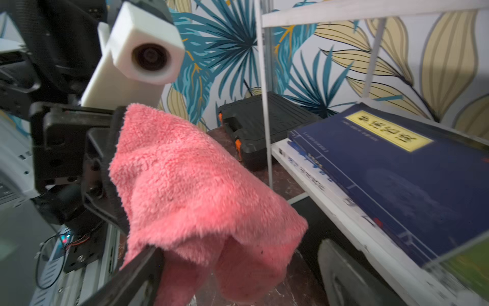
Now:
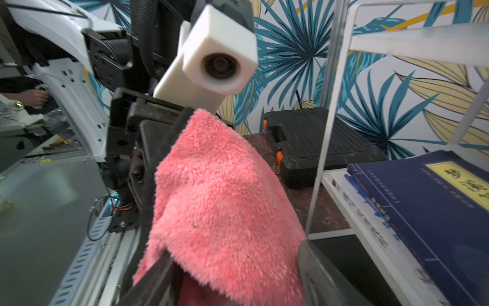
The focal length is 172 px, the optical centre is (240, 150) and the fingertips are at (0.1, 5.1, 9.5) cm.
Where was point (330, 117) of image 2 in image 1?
[263, 93]
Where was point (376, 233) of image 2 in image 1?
[316, 181]
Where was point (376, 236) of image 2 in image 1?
[316, 184]
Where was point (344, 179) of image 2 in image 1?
[287, 145]
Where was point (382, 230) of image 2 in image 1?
[319, 178]
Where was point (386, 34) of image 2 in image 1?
[284, 10]
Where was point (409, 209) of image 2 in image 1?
[335, 155]
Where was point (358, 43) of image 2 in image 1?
[267, 20]
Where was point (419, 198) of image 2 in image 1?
[341, 143]
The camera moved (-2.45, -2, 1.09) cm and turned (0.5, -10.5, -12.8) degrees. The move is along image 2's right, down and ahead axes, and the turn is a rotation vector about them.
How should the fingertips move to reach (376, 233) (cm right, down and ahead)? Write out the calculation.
Match in image 1: (316, 181)
Lens distortion: small
Corrected for the turn = (316, 181) rotated by (-0.5, 10.5, 12.8) degrees = (347, 207)
Shift in x = 347 − 376 = -29 px
Pixels from centre = 347 − 240 = 107 px
Depth = (focal length × move right − pixels from centre × move ahead) ÷ shift = (172 × (-2.45) − 107 × 1.09) ÷ (-29) = (-421.4 − 116.63) ÷ (-29) = -538.03 ÷ (-29) = 18.6 cm
Right of the camera ≈ 14.8 cm
Down from the camera ≈ 8.4 cm
Offset = (right, down, depth) − fingertips = (14.8, 8.4, 18.6) − (0.1, 5.1, 9.5) = (14.7, 3.3, 9.1) cm
Would the fingertips close on that exact spot? no
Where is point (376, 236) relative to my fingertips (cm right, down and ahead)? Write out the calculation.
Match in image 1: (316, 184)
Lens distortion: small
Corrected for the turn = (316, 184) rotated by (-0.5, 10.5, 12.8) degrees = (346, 211)
Shift in x = 346 − 376 = -30 px
Pixels from centre = 346 − 240 = 106 px
Depth = (focal length × move right − pixels from centre × move ahead) ÷ shift = (172 × (-2.45) − 106 × 1.09) ÷ (-30) = (-421.4 − 115.54) ÷ (-30) = -536.94 ÷ (-30) = 17.9 cm
Right of the camera ≈ 14.3 cm
Down from the camera ≈ 8.4 cm
Offset = (right, down, depth) − fingertips = (14.3, 8.4, 17.9) − (0.1, 5.1, 9.5) = (14.2, 3.3, 8.4) cm
Would the fingertips close on that exact spot? no
